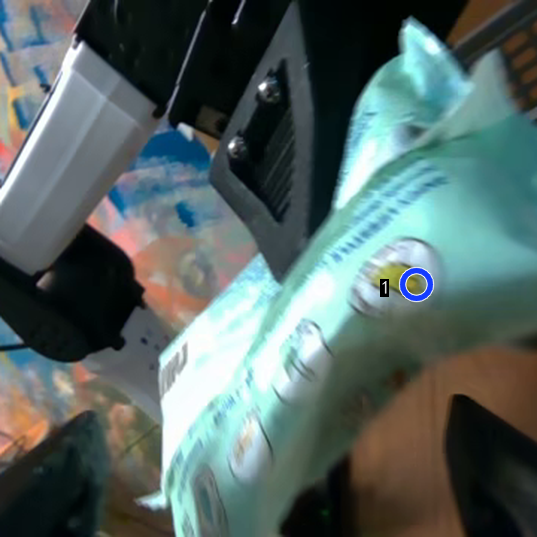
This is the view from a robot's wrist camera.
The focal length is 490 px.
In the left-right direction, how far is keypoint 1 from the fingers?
Right by 2.0 cm.
